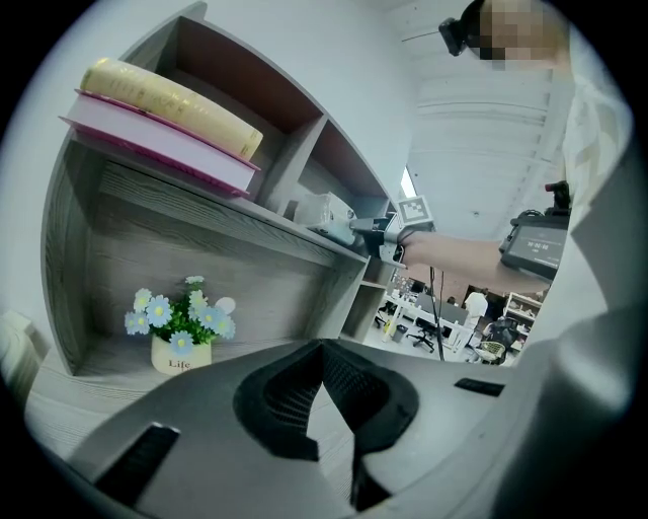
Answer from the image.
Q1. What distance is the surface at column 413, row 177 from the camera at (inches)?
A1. Approximately 91.7 in.

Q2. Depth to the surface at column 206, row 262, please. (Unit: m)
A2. Estimated at 0.268 m.

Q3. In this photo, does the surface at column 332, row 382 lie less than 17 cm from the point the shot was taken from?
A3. yes

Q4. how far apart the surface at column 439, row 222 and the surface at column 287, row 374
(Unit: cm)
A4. It's about 451.8 cm.

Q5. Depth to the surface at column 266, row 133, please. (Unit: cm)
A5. 26.7 cm.

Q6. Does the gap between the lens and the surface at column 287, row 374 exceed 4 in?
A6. no

